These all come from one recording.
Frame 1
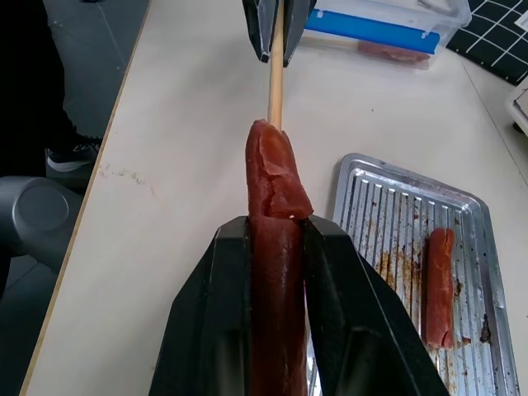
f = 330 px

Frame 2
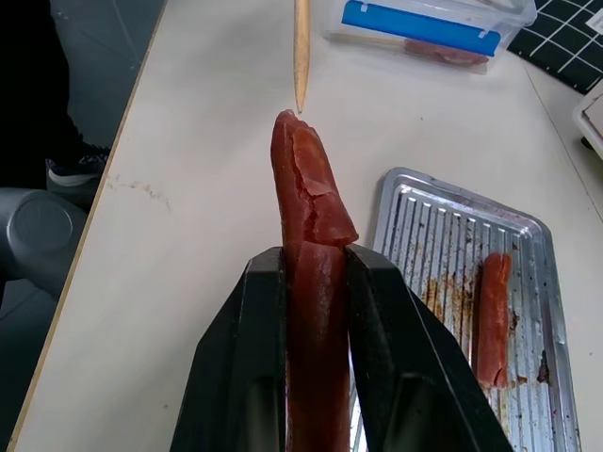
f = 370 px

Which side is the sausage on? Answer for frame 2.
right
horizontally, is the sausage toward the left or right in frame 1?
right
